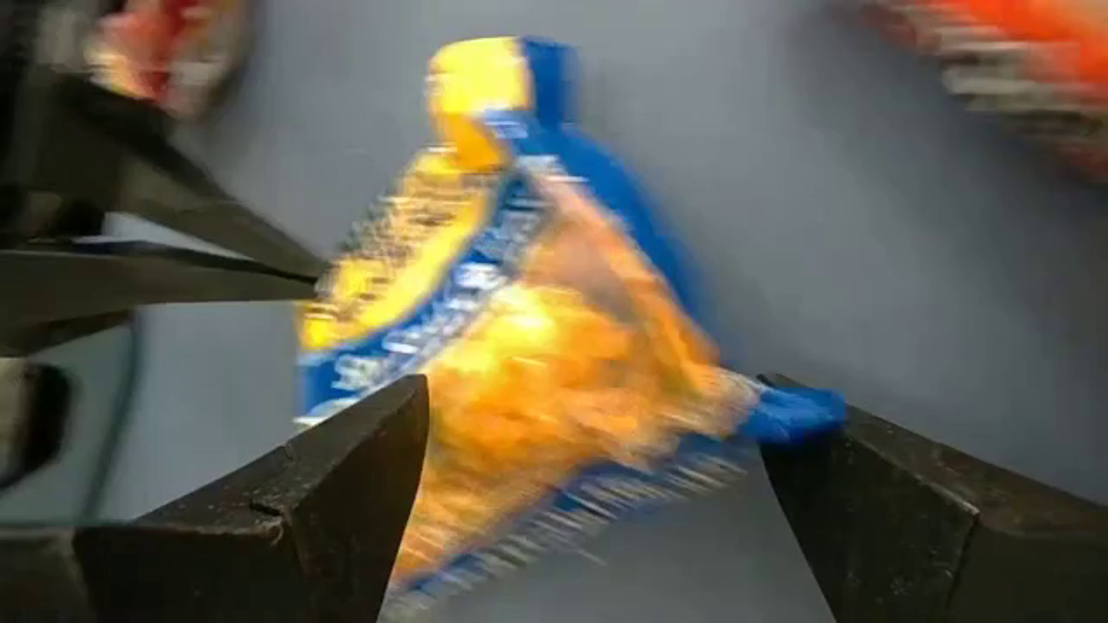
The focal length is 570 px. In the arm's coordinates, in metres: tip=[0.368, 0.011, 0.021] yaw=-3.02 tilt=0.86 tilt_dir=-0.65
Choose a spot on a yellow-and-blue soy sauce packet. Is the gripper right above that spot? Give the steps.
Yellow-and-blue soy sauce packet: at (506, 286)
Going straight down, the gripper lands at: (605, 403)
Offset right in the picture ≈ -0.013 m
Offset up in the picture ≈ 0.022 m
Picture right, in the arm's axes = (cos(yaw), sin(yaw)) = (cos(-3.02), sin(-3.02)) = (-0.993, -0.121)
Picture up, in the arm's axes = (-sin(yaw), cos(yaw)) = (0.121, -0.993)
Move = offset right × picture right + offset up × picture up = -0.013 × (-0.993, -0.121) + 0.022 × (0.121, -0.993) = (0.016, -0.020) m
New position = tip + move = (0.368, 0.011) + (0.016, -0.020) = (0.384, -0.009) m
Length of the move = √(0.016² + (-0.020)²) = 0.026 m
Lined up (within 0.02 m)? 0.026 ≥ 0.02, so no
